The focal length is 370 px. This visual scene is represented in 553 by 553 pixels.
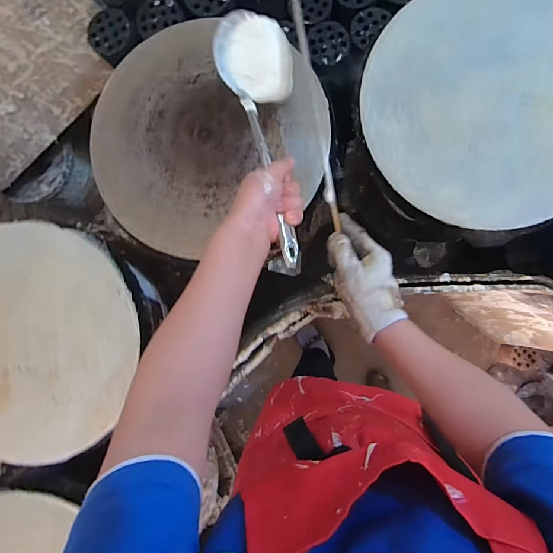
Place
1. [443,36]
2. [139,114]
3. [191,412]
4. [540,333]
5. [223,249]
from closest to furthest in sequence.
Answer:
1. [191,412]
2. [223,249]
3. [443,36]
4. [139,114]
5. [540,333]

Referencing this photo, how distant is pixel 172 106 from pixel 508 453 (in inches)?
24.92

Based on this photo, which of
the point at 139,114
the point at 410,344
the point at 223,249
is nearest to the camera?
the point at 223,249

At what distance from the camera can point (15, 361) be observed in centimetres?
61.4

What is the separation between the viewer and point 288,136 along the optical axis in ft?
1.848

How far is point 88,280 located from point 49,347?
0.403ft

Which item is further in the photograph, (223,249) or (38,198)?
(38,198)

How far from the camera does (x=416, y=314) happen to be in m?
1.391

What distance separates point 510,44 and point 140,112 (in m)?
0.572

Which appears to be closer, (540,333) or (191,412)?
(191,412)

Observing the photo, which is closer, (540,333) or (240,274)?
(240,274)

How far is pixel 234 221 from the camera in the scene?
37.1 cm

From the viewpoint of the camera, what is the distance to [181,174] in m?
0.582

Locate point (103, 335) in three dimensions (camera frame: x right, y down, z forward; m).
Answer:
(-0.271, 0.093, 0.594)

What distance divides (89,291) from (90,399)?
0.547 ft

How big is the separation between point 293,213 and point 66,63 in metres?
0.935

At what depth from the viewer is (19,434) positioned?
59.8 cm

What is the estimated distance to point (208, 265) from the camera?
366 millimetres

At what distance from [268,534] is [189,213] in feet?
1.452

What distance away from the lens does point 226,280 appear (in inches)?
14.25

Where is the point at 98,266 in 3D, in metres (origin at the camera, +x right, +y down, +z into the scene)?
(-0.280, -0.017, 0.595)

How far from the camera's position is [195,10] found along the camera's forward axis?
29.90 inches

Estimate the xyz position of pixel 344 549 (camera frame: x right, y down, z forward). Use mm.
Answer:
(48, 191, 256)
